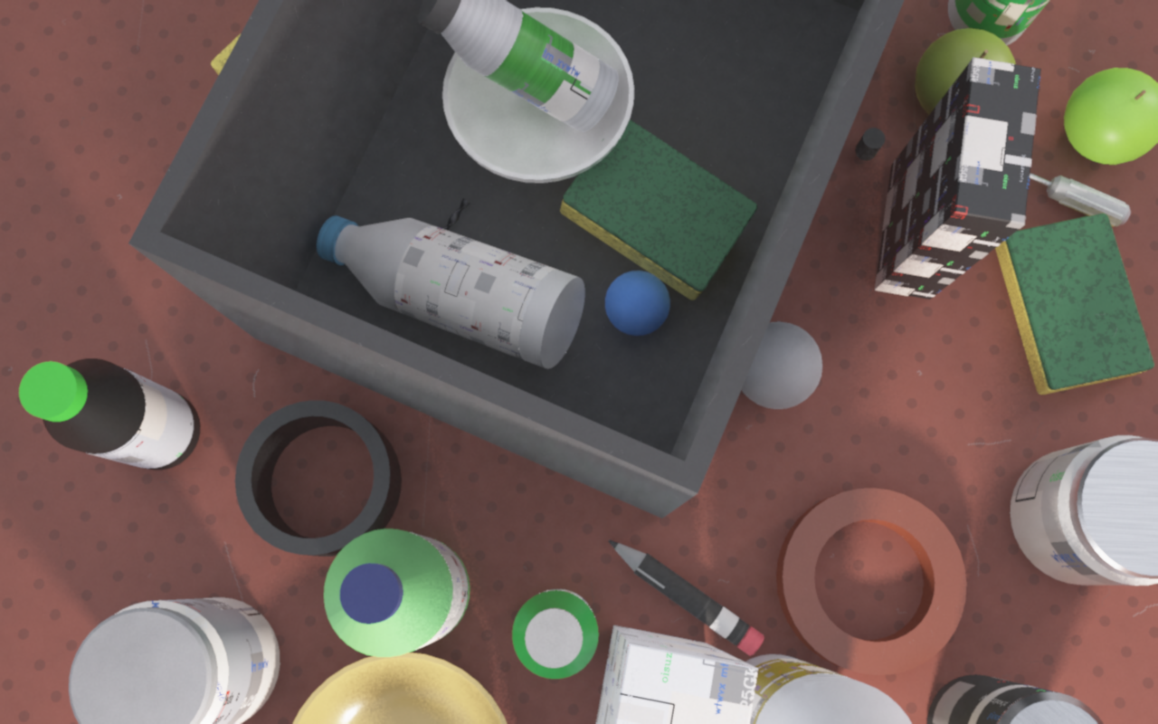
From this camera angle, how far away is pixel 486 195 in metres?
0.780

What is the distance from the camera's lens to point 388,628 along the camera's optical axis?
0.586 m

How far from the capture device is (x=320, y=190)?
2.406ft

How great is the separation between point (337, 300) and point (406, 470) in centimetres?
12.6

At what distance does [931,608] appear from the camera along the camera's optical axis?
70.7cm

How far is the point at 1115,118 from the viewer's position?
0.737 m

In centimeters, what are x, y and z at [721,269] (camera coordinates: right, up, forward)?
(9.7, 6.3, 77.0)

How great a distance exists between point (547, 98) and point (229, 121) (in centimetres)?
20.3

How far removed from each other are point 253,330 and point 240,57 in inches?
7.84

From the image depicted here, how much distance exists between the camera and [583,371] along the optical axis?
2.482 ft

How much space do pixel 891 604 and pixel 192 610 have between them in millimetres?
431

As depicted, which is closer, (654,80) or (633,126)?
(633,126)

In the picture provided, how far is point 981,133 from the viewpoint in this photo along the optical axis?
0.616 metres

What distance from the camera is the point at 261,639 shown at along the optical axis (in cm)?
68.7

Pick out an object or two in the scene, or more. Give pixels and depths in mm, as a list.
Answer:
- screwdriver [1085,199]: 767 mm

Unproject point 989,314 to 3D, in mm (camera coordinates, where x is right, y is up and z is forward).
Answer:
(280, 32, 768)

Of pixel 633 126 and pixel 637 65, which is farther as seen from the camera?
pixel 637 65
